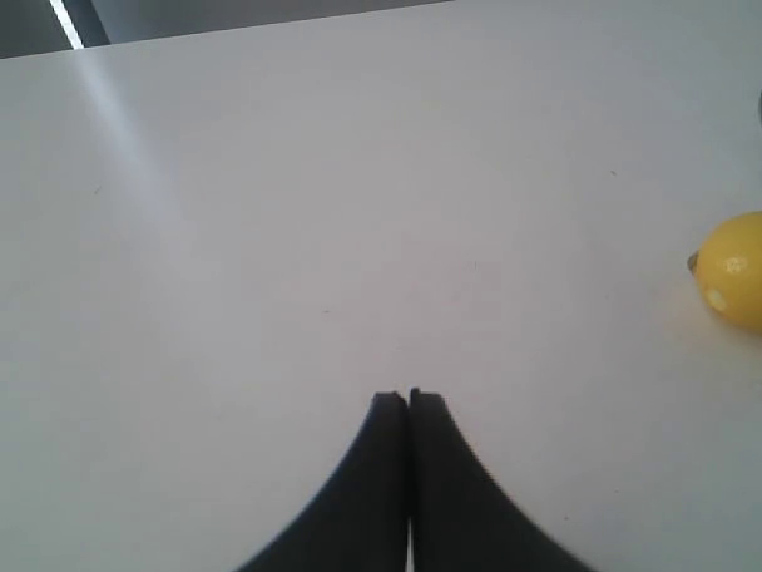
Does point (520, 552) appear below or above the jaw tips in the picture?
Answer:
Point (520, 552) appears below the jaw tips in the picture.
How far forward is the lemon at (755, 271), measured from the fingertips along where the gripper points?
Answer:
5.6 in.
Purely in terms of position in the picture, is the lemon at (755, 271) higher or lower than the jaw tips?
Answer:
In the picture, the lemon at (755, 271) appears higher than the jaw tips.
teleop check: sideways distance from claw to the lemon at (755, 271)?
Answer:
Approximately 5.8 in to the right.
